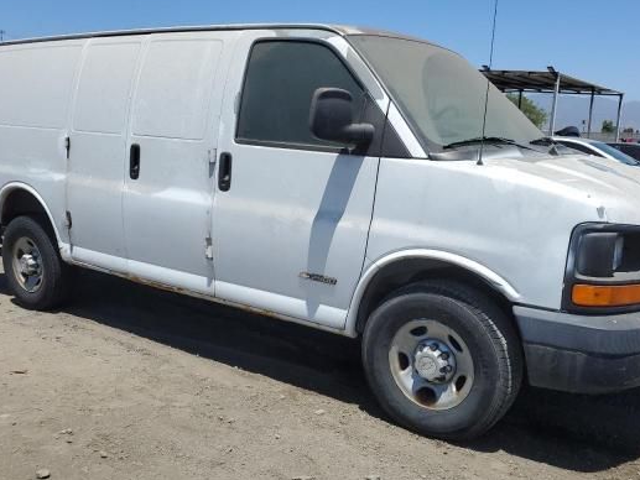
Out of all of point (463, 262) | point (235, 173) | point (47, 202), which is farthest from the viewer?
point (47, 202)

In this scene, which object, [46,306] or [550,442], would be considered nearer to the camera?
[550,442]

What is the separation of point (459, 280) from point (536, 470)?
1043mm

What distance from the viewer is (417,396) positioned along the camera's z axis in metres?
3.65

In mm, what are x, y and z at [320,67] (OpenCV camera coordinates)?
(1, -1011, 3934)

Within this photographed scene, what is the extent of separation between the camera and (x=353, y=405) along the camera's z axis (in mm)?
4058

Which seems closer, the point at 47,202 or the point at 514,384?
the point at 514,384

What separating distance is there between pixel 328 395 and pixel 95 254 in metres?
2.16

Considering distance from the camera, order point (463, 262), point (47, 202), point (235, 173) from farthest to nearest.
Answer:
point (47, 202) > point (235, 173) > point (463, 262)

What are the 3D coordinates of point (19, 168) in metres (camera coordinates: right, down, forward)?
(-2.48, -0.59, 5.55)

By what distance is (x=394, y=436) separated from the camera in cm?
364

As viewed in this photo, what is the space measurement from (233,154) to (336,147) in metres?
0.73

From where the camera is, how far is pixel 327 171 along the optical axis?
3.79m

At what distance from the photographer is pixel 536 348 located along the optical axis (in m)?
3.22

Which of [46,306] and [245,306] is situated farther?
[46,306]

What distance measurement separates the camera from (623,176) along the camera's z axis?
12.4 feet

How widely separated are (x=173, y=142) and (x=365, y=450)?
7.67 feet

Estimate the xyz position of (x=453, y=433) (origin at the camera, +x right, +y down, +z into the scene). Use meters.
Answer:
(0.71, 1.03, 3.52)

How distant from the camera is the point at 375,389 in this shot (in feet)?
12.4

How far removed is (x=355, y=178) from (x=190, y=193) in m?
1.25

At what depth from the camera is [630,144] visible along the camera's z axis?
1461cm

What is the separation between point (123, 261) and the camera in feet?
16.0

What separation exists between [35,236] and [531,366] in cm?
414
